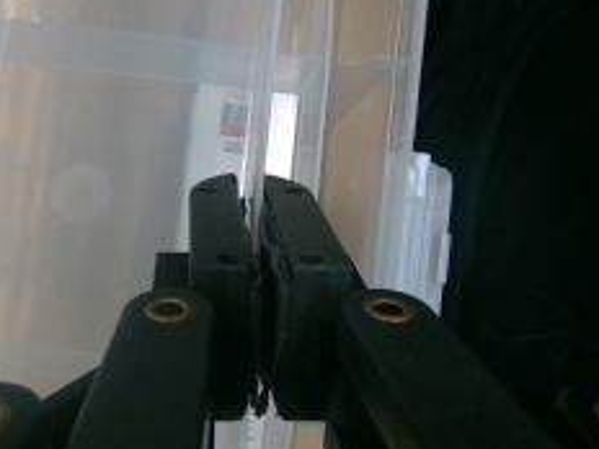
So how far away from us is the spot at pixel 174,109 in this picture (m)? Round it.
0.19 metres
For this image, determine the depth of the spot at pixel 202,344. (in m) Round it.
0.07 metres
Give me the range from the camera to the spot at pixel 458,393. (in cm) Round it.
6 centimetres
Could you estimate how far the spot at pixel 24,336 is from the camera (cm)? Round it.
19 centimetres
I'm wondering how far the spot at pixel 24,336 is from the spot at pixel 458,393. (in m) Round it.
0.17 metres
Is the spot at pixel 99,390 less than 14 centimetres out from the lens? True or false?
true
